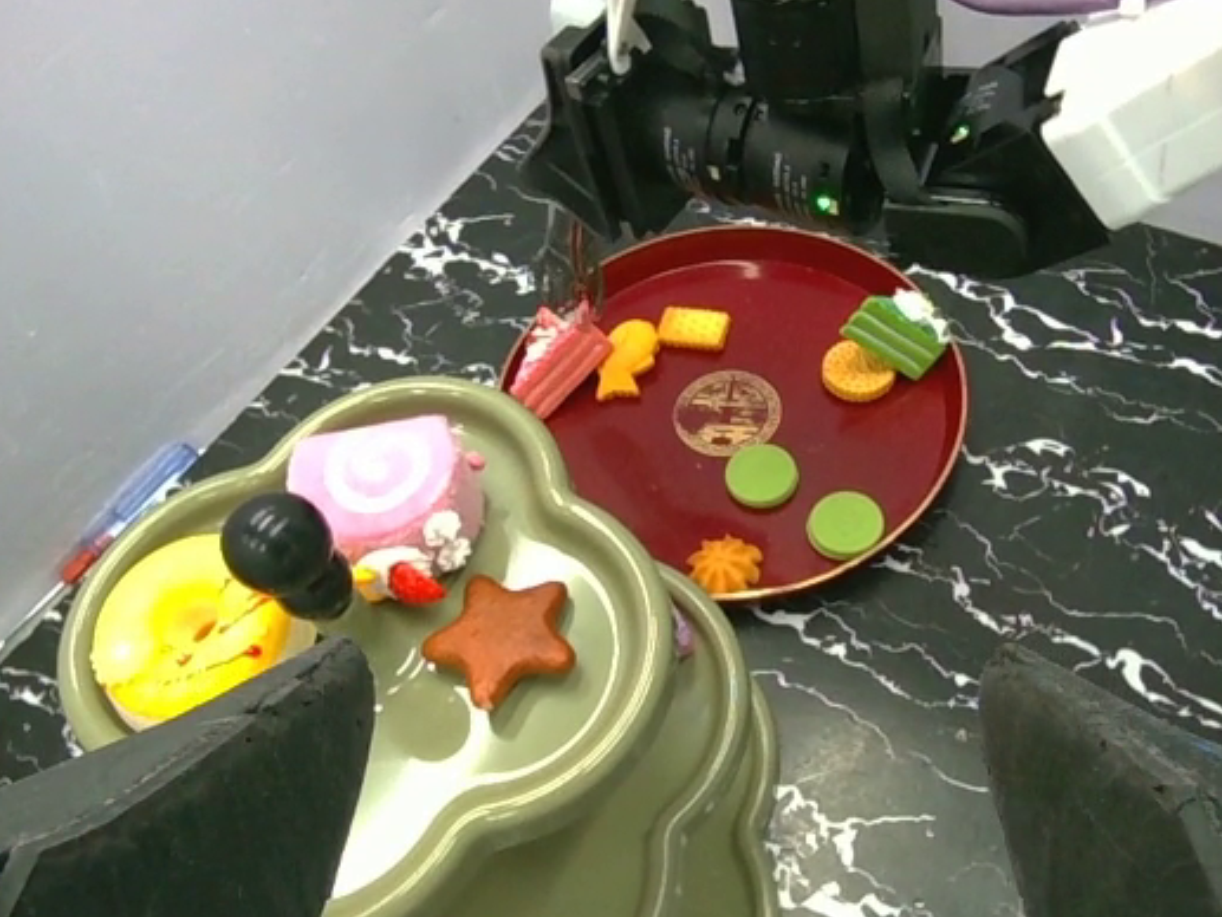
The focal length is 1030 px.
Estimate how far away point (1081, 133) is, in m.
0.34
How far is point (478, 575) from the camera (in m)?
0.34
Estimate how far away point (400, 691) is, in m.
0.32
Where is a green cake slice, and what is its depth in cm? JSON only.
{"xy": [897, 327], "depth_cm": 63.8}
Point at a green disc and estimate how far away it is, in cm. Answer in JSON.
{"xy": [842, 528], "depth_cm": 60.9}
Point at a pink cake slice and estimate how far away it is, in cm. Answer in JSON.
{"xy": [391, 480], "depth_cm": 32.7}
